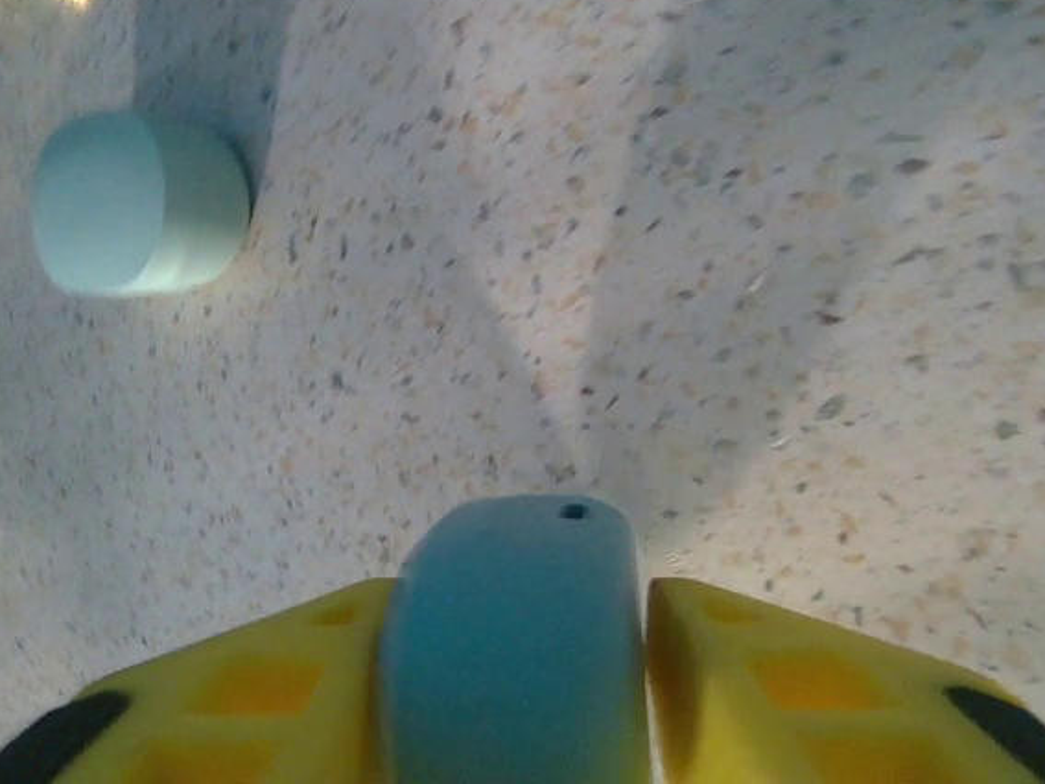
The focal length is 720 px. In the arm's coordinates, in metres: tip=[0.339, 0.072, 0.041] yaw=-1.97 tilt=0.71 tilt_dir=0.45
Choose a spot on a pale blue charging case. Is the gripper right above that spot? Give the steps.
Pale blue charging case: at (513, 637)
Going straight down, the gripper lands at: (632, 553)
Error right in the image ≈ 0.011 m, after correcting for the viewing angle (in raw pixels, the point is left of the landing spot)
Error up in the image ≈ 0.007 m, after correcting for the viewing angle (in raw pixels, the point is below the landing spot)
Image right, in the arm's axes = (cos(yaw), sin(yaw)) = (cos(-1.97), sin(-1.97)) = (-0.389, -0.921)
Image up, in the arm's axes = (-sin(yaw), cos(yaw)) = (0.921, -0.389)
Move = error right × image right + error up × image up = 0.011 × (-0.389, -0.921) + 0.007 × (0.921, -0.389) = (0.002, -0.013) m
Target = tip + move = (0.339, 0.072) + (0.002, -0.013) = (0.341, 0.059) m
Length of the move = √(0.002² + (-0.013)²) = 0.013 m
Lined up (within 0.02 m)? 0.013 < 0.02, so yes
